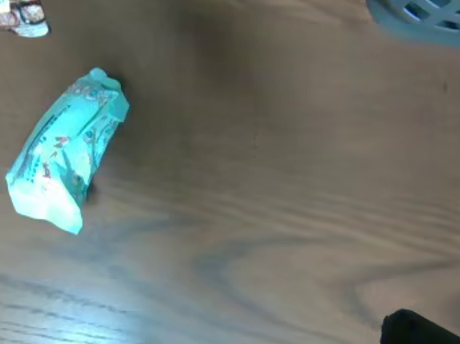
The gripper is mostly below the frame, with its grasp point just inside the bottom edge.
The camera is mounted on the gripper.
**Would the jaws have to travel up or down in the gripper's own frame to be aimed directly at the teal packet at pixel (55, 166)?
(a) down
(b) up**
a

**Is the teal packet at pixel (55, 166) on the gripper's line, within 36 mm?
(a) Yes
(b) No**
b

